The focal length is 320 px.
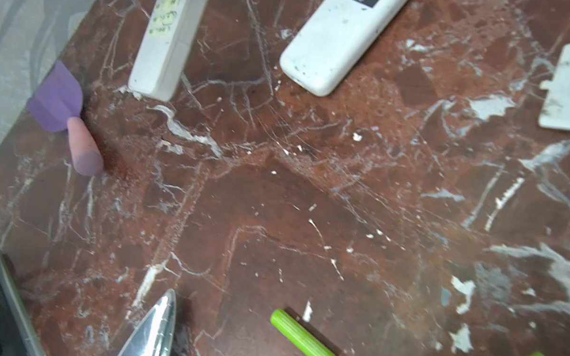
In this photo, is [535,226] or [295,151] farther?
[295,151]

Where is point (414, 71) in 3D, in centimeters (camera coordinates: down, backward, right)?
(-6.7, -22.3, 8.8)

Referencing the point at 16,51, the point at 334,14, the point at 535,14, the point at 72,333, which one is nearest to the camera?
the point at 535,14

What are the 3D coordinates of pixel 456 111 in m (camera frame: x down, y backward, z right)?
(-0.037, -0.201, 0.105)

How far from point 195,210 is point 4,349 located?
23.1 cm

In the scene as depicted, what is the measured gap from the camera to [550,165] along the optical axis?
0.554 feet

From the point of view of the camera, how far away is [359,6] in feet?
0.79

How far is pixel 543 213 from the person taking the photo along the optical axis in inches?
6.39

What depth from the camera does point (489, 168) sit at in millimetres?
181

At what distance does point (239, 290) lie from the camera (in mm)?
219

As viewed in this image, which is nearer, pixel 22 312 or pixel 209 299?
pixel 209 299

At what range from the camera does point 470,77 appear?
20.5 centimetres

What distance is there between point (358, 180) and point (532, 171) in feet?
0.30

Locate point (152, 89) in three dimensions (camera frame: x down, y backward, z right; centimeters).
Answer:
(-5.3, -20.9, -8.6)

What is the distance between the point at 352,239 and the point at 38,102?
437 millimetres

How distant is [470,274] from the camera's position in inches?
6.52

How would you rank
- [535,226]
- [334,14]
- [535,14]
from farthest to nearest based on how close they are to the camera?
[334,14], [535,14], [535,226]

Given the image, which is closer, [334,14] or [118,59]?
[334,14]

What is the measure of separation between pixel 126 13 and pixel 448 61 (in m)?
0.41

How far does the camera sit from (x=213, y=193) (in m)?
0.26

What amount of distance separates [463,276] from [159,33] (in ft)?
0.76

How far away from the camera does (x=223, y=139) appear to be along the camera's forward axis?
10.92 inches

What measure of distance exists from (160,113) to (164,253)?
140 millimetres
